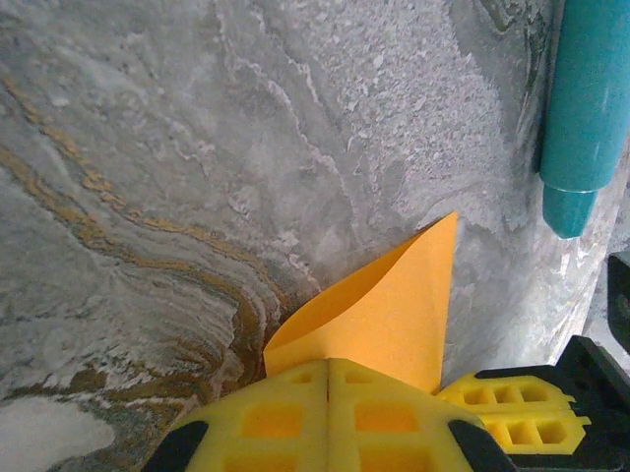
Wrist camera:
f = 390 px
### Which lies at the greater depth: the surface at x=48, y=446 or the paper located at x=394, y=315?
paper located at x=394, y=315

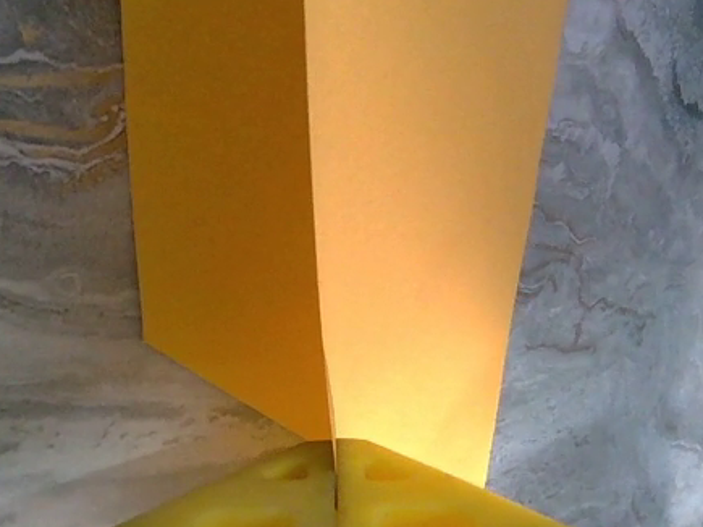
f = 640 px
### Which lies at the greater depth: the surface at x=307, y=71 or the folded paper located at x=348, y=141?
folded paper located at x=348, y=141

